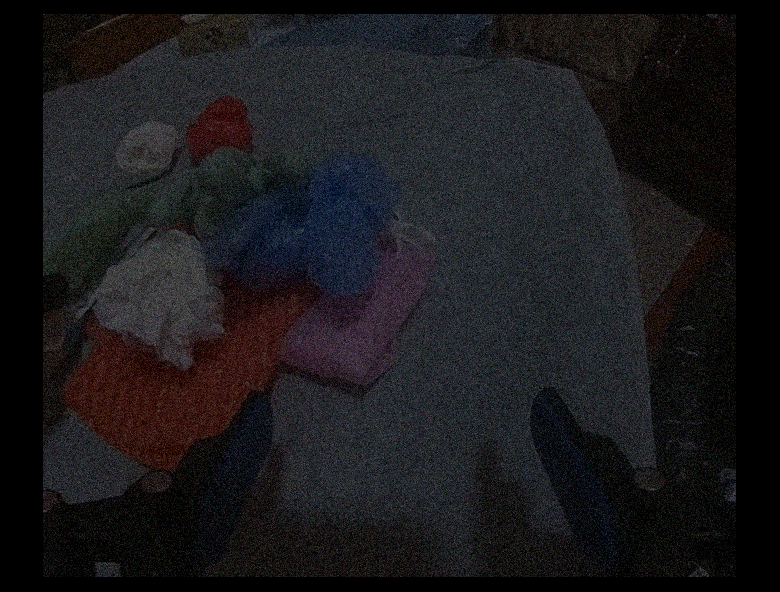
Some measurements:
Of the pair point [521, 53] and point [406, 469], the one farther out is point [521, 53].
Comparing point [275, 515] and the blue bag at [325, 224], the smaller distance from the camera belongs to point [275, 515].
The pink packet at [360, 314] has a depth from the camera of 7.0 inches.
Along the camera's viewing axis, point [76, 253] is 7.0 inches out.
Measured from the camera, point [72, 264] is 7.1 inches away.
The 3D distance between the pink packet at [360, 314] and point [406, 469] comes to 2.6 inches.
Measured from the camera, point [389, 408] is 6.9 inches away.
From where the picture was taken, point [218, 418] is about 5.8 inches away.
